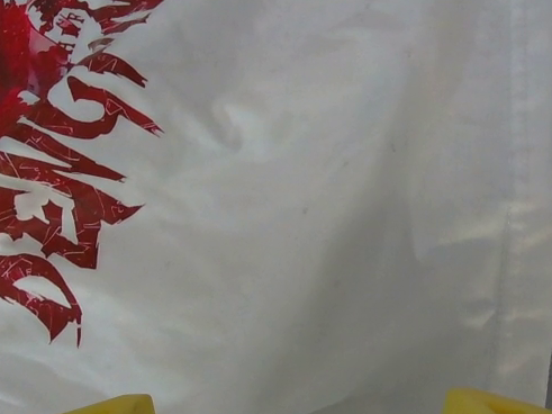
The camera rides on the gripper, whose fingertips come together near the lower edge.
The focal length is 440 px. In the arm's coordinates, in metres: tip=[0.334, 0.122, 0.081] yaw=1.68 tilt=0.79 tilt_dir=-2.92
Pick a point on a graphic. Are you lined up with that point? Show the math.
Graphic: at (18, 44)
Spot straight below the gripper: (318, 408)
Gap right in the picture ≈ -0.140 m
Gap up in the picture ≈ 0.167 m
Picture right, in the arm's axes = (cos(yaw), sin(yaw)) = (cos(1.68), sin(1.68)) = (-0.109, 0.994)
Picture up, in the arm's axes = (-sin(yaw), cos(yaw)) = (-0.994, -0.109)
Move = gap right * picture right + gap up * picture up = -0.140 * (-0.109, 0.994) + 0.167 * (-0.994, -0.109) = (-0.151, -0.157) m
New position = tip + move = (0.334, 0.122) + (-0.151, -0.157) = (0.183, -0.035) m
Length of the move = sqrt((-0.151)^2 + (-0.157)^2) = 0.218 m
Lined up (within 0.02 m)? 0.218 >= 0.02, so no
